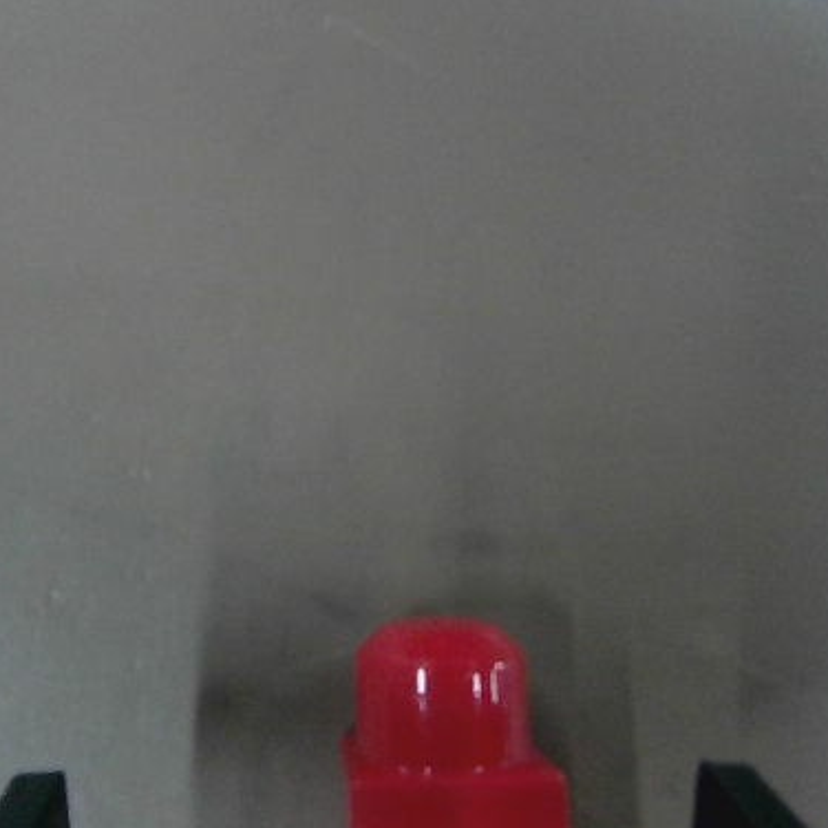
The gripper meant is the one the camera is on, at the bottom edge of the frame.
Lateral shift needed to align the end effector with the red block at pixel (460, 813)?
Right 1.1 centimetres
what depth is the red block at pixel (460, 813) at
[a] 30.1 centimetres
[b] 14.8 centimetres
b
